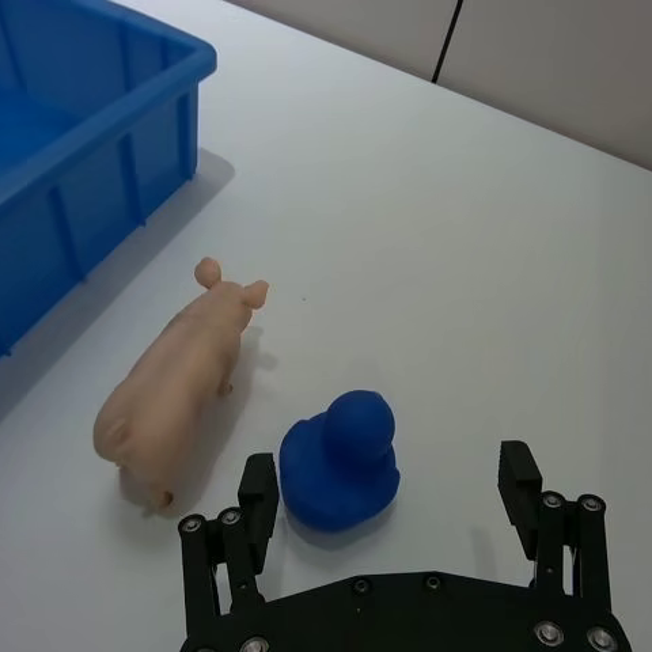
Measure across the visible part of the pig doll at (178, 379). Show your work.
Actual size ≈ 3.0 cm
Opposite edges: (139, 358), (217, 400)
Size in the image = √((217 - 139)² + (400 - 358)²) = 89 px
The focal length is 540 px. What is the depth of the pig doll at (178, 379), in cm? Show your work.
Distance from the camera = focal length × actual size / size in the image = 540 × 3.0 / 89 = 18.2 cm
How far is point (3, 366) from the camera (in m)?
0.21
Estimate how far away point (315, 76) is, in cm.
42.4
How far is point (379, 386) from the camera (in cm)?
25.3
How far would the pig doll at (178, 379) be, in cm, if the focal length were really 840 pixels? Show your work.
Distance from the camera = focal length × actual size / size in the image = 840 × 3.0 / 89 = 28.3 cm
